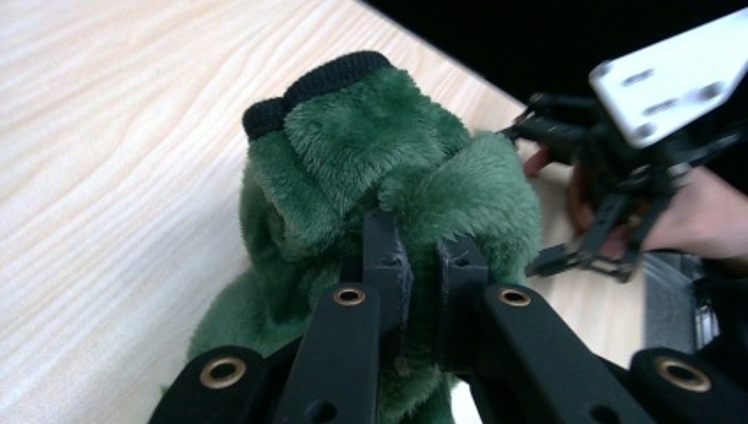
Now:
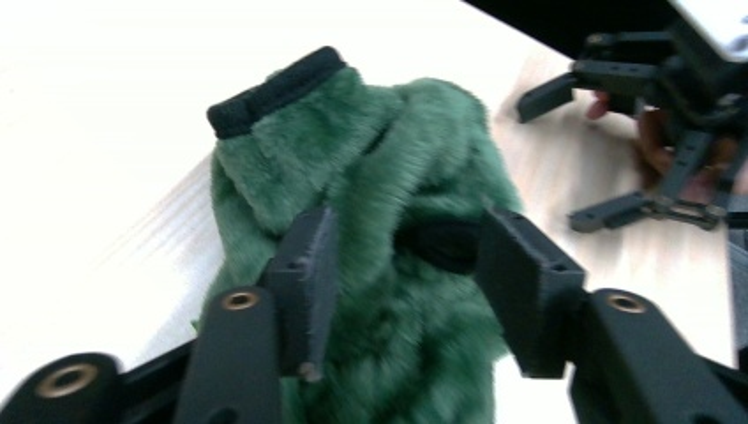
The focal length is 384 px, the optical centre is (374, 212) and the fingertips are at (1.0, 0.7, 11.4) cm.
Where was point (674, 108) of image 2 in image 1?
[598, 170]
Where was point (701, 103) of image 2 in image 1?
[619, 168]
